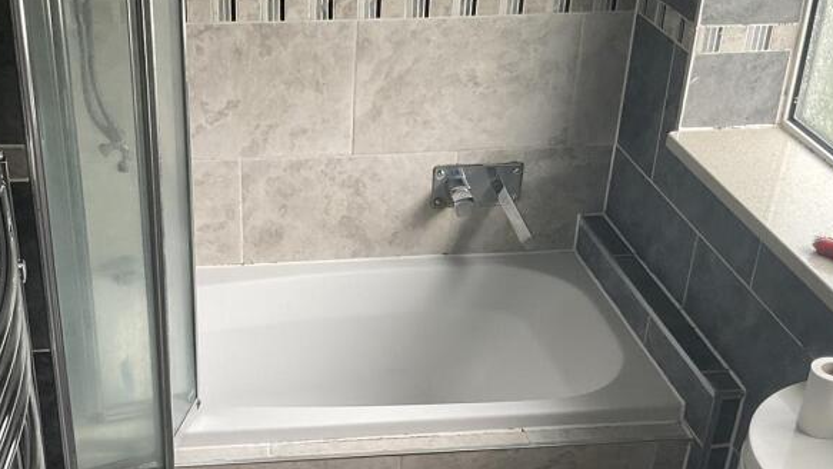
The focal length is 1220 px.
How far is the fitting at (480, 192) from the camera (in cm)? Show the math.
Edges: (429, 196), (520, 195)
True size ~ 20.6 cm
Size in the image = sqrt((520 - 429)**2 + (196 - 195)**2) = 91 px
Depth = focal length * true size / size in the image = 1220 * 20.6 / 91 = 276.2 cm
